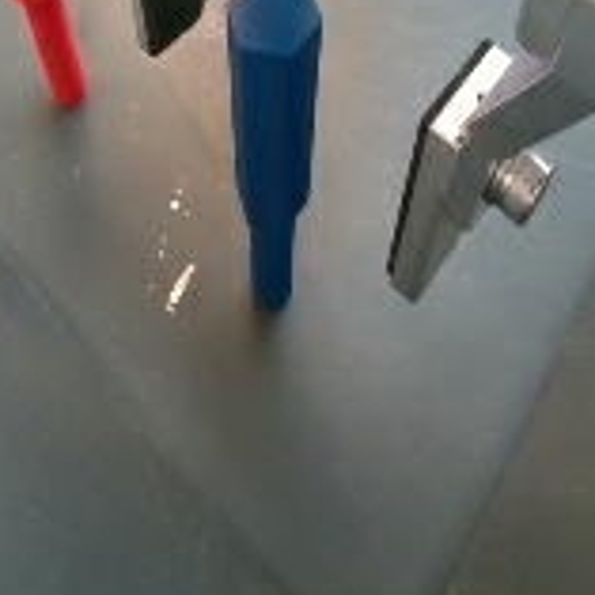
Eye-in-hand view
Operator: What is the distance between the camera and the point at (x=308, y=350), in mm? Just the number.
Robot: 213
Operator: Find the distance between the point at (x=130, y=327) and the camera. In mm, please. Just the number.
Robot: 213
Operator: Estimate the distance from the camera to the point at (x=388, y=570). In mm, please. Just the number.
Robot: 189
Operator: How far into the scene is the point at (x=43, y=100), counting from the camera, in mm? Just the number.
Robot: 248
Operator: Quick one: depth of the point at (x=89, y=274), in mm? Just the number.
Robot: 219
